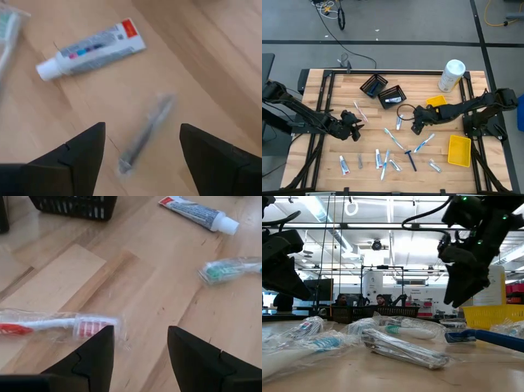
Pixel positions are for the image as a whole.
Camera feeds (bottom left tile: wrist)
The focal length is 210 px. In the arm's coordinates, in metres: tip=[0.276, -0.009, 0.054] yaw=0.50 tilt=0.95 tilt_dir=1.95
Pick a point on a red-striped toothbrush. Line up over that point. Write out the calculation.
Red-striped toothbrush: at (14, 325)
Where the gripper would land: (124, 368)
Offset right in the image ~ -0.085 m
Offset up in the image ~ 0.025 m
Image right, in the arm's axes = (cos(yaw), sin(yaw)) = (cos(0.50), sin(0.50)) = (0.878, 0.479)
Image up, in the arm's axes = (-sin(yaw), cos(yaw)) = (-0.479, 0.878)
Move = offset right * image right + offset up * image up = -0.085 * (0.878, 0.479) + 0.025 * (-0.479, 0.878) = (-0.087, -0.019) m
Goal = tip + move = (0.276, -0.009) + (-0.087, -0.019) = (0.189, -0.028) m
Distance to move = sqrt((-0.087)**2 + (-0.019)**2) = 0.089 m
Lined up to begin with (within 0.02 m)? 0.089 >= 0.02, so no
